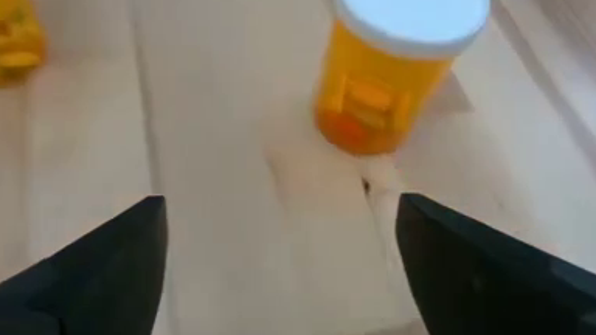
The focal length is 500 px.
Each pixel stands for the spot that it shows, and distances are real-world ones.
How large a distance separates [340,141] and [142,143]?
77 millimetres

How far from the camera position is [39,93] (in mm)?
193

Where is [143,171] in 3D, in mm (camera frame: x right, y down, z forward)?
(-58, 1, 184)

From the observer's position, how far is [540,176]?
208mm

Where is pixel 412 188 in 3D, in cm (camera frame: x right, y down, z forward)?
(4.2, 0.8, 19.7)

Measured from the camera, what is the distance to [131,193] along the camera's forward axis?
179mm

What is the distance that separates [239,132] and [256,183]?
0.92 inches

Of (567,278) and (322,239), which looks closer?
(567,278)

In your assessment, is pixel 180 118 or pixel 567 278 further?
pixel 180 118

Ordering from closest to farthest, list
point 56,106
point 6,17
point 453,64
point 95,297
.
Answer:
point 95,297 < point 6,17 < point 56,106 < point 453,64

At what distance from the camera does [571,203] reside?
204mm

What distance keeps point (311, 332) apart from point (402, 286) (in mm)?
36

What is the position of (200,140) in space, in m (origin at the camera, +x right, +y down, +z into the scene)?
(-0.038, -0.011, 0.194)

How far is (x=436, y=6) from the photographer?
0.490 ft

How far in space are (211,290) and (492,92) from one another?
14.6cm

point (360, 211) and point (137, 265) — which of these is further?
point (360, 211)

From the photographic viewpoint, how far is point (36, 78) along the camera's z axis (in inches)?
7.73

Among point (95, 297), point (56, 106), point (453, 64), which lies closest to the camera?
point (95, 297)

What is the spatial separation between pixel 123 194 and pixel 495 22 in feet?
0.623

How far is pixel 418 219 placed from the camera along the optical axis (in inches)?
3.82

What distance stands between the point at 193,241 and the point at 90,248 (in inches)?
3.86

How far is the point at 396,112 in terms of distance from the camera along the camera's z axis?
17.5cm

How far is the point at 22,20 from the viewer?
180 millimetres
